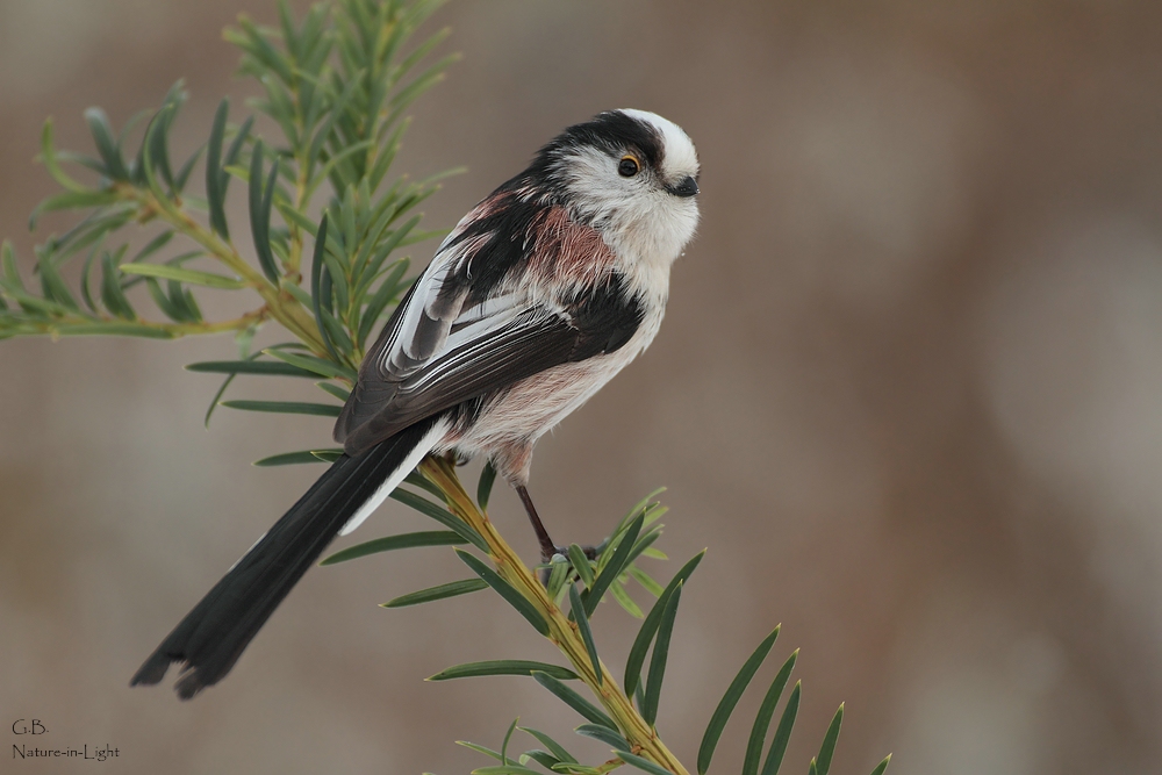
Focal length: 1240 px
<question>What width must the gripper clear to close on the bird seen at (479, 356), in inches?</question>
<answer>2.0 inches</answer>
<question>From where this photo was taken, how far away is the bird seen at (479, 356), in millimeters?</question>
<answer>205 millimeters</answer>
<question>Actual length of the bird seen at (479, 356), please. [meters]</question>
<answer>0.130 meters</answer>
